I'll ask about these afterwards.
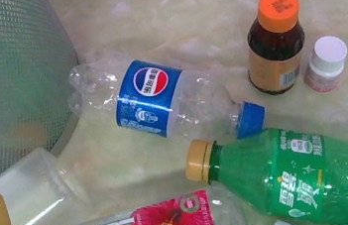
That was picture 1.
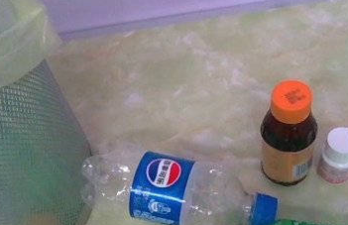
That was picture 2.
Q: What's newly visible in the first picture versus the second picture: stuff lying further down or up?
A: Down.
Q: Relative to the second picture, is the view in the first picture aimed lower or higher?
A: Lower.
